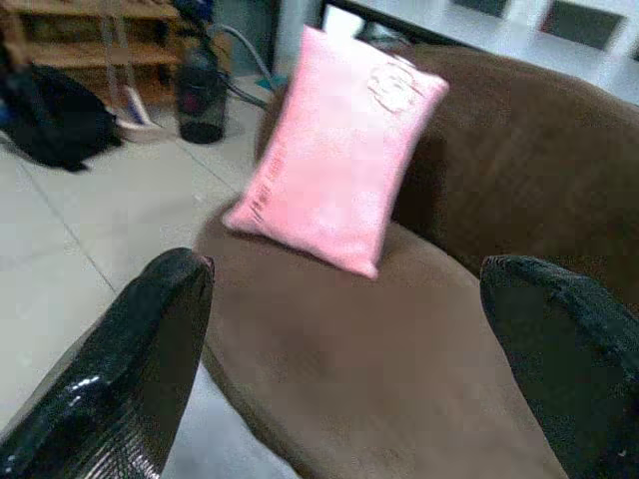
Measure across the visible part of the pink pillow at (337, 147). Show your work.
True span ≈ 36.6 cm
Edge pixels: (299, 249), (376, 49)
Span in the image = sqrt((376 - 299)^2 + (249 - 49)^2) = 214 px
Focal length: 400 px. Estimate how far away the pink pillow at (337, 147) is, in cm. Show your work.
Distance from the camera = focal length * true span / span in the image = 400 * 36.6 / 214 = 68.4 cm
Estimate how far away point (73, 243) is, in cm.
115.8
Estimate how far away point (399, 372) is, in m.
0.553
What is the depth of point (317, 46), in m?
0.695
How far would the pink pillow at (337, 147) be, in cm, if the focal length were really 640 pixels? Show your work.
Distance from the camera = focal length * true span / span in the image = 640 * 36.6 / 214 = 109.5 cm
